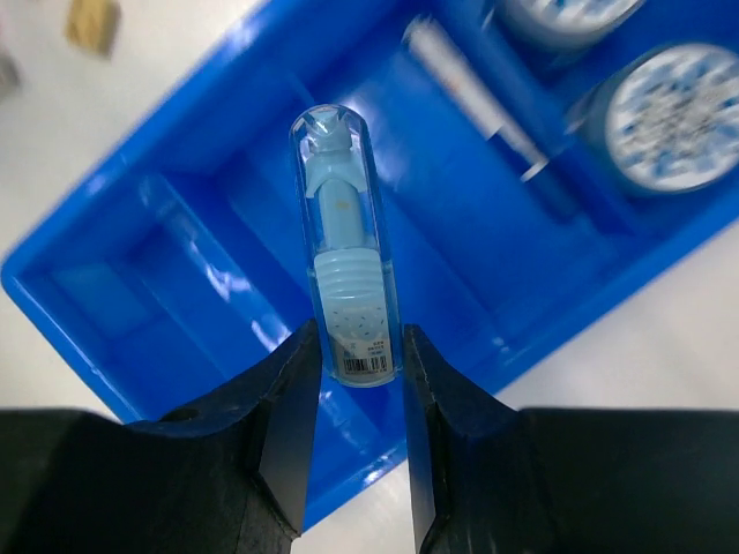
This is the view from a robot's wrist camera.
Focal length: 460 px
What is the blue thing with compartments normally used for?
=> Sorting and holding small items
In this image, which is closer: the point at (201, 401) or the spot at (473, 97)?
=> the point at (201, 401)
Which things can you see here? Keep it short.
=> Blue tray, clear capsule-shaped item, white-and-blue stick, two round containers, black gripper
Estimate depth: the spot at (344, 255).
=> approx. 13.8 cm
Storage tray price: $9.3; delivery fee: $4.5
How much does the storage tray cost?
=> The storage tray costs $9.3.
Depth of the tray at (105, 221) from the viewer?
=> approx. 23.2 cm
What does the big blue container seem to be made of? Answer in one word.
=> Plastic
